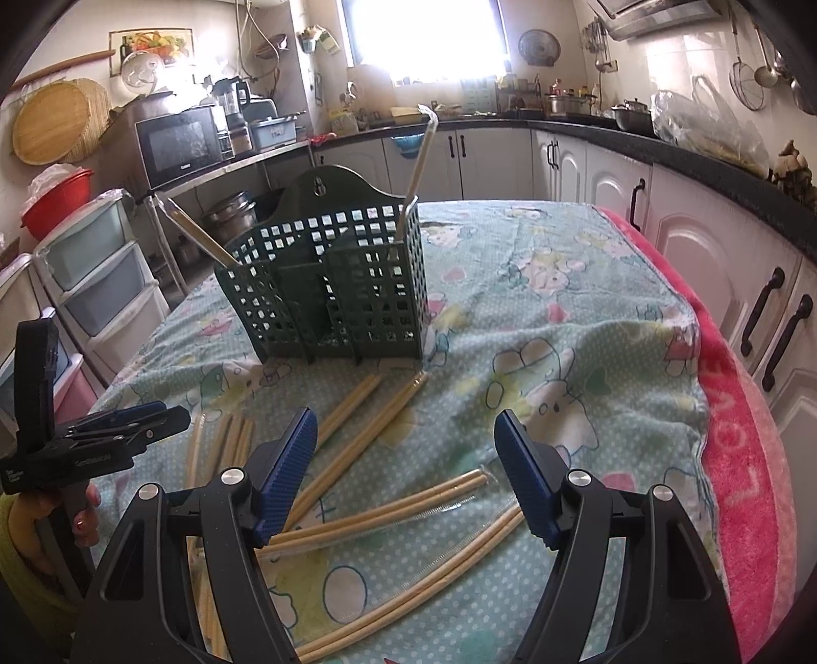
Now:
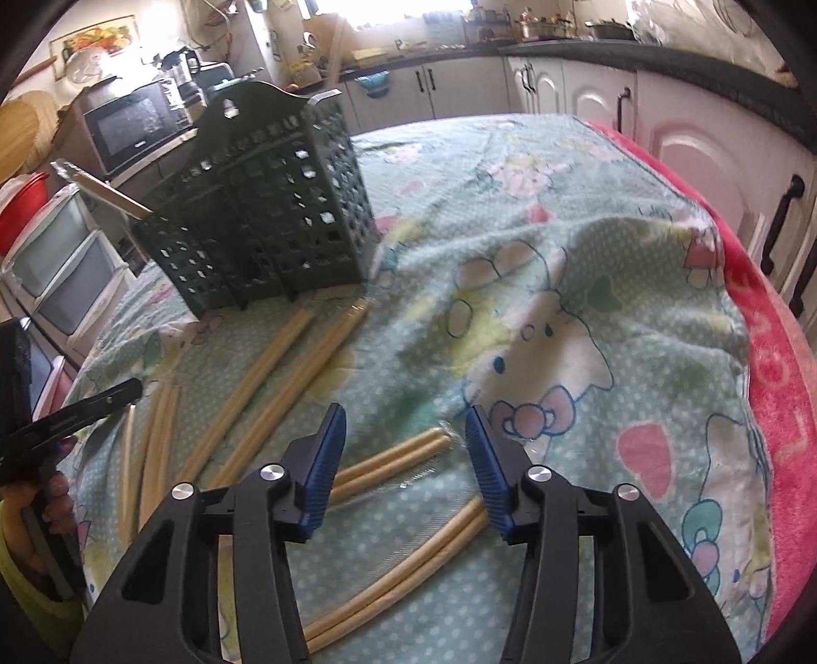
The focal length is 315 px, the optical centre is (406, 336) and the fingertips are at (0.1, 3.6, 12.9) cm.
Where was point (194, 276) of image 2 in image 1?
[266, 325]
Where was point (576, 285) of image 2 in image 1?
[579, 375]
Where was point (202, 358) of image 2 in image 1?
[275, 400]
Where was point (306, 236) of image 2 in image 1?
[380, 315]
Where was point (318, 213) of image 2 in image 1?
[393, 298]
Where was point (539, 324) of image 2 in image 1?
[551, 404]
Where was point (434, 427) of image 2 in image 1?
[476, 469]
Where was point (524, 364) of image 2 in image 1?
[539, 430]
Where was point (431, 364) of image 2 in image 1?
[474, 426]
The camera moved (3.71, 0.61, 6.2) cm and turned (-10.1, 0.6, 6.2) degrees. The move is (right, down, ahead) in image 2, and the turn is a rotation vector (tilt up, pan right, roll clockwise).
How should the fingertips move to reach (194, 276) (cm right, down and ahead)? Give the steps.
Same point in image 1: (266, 325)
Lens distortion: too large to triangulate
Depth ≈ 20.9 cm
Right of the camera ≈ -17.1 cm
Down from the camera ≈ -4.9 cm
Offset = (right, down, depth) − fingertips = (-17.1, -4.9, 20.9) − (0.1, 3.6, 12.9) = (-17.2, -8.5, 8.0) cm
Would the fingertips close on that exact spot? no
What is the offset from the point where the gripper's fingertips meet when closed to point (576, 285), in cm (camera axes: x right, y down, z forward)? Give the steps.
Same point in image 1: (579, 375)
Lens distortion: too large to triangulate
Depth ≈ 15.0 cm
Right of the camera ≈ 9.2 cm
Down from the camera ≈ -2.7 cm
Offset = (right, down, depth) − fingertips = (9.2, -2.7, 15.0) − (0.1, 3.6, 12.9) = (9.1, -6.3, 2.1) cm
Would the fingertips close on that exact spot? no
